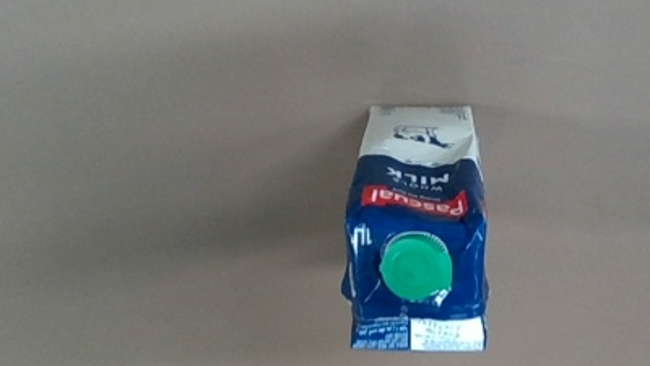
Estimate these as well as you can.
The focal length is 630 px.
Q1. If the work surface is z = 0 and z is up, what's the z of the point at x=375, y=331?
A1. About 19.6 centimeters.

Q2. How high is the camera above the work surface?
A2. About 46.9 centimeters.

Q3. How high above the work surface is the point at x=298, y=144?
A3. About 0.0 centimeters.

